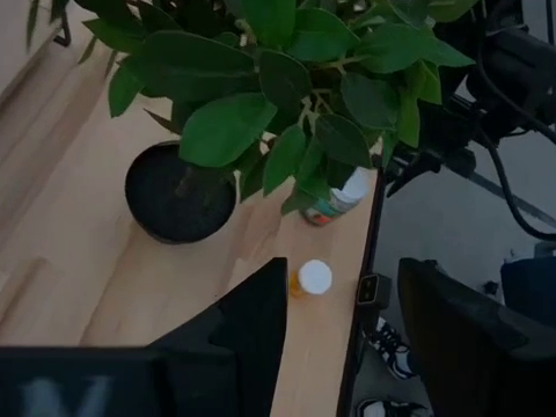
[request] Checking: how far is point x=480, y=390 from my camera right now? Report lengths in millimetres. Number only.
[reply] 62
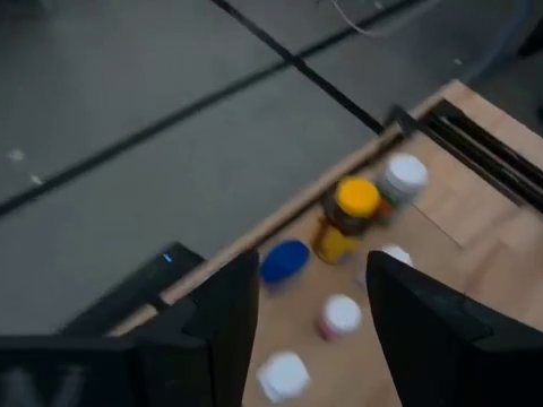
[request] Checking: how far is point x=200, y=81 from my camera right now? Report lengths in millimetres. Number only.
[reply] 1969
